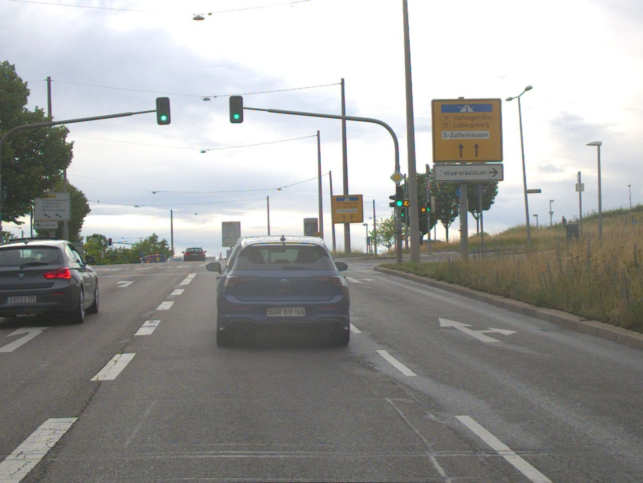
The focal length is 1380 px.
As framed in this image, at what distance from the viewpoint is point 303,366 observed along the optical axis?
15.8 metres

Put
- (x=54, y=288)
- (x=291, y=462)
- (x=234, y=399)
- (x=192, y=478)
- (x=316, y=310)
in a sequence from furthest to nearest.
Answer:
(x=54, y=288)
(x=316, y=310)
(x=234, y=399)
(x=291, y=462)
(x=192, y=478)

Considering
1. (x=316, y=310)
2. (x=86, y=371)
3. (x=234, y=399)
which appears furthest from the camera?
(x=316, y=310)

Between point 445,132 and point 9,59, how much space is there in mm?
28561

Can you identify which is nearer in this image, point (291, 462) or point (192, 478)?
point (192, 478)

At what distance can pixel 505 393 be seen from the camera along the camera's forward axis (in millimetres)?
12831

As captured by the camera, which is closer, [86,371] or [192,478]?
[192,478]

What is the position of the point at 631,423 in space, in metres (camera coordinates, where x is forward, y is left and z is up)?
(10.93, -2.46, -1.43)

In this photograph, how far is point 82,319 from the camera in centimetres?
2210

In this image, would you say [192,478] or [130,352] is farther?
[130,352]

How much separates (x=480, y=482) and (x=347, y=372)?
20.8 ft

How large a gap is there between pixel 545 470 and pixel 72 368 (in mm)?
8115

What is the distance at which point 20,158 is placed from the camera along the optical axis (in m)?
58.7

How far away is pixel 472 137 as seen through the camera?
3912cm

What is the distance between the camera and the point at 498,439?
10.2m

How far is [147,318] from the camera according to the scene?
23.2m

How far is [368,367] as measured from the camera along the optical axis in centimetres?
1553

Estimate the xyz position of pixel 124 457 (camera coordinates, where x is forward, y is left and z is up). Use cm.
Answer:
(935, 133, -145)

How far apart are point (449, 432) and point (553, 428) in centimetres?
81

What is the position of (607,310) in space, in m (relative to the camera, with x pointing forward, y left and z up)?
(20.99, -4.35, -1.04)

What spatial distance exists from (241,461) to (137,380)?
5181 millimetres

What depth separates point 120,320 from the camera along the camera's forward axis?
2362cm

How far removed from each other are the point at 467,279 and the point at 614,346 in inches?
639
